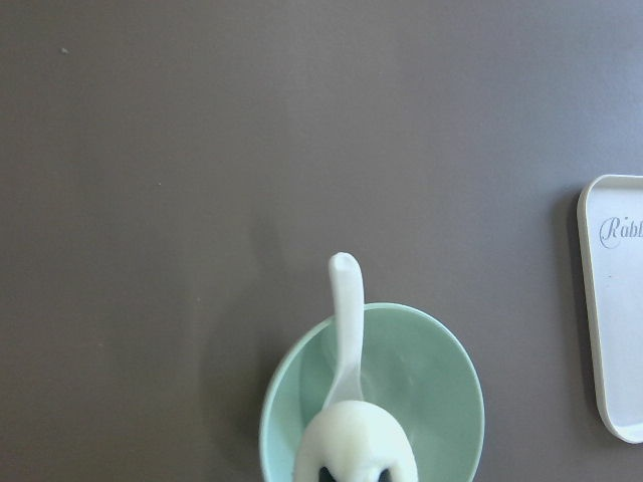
Guess how far the point at column 169, row 374 is from the lens.
~275 mm
Guess how far the point at column 372, row 375 is from the lens.
~301 mm
Guess how far the point at column 168, row 68 is from the lens.
~295 mm
Guess how far the point at column 42, row 400 is from the lens.
~252 mm
Guess how far the point at column 210, row 402 is from the lens.
~281 mm
Guess how far the point at column 301, row 121 is from the lens.
~322 mm
How much distance lies between the point at column 42, row 400 and the point at column 210, row 402, point to point?
~90 mm
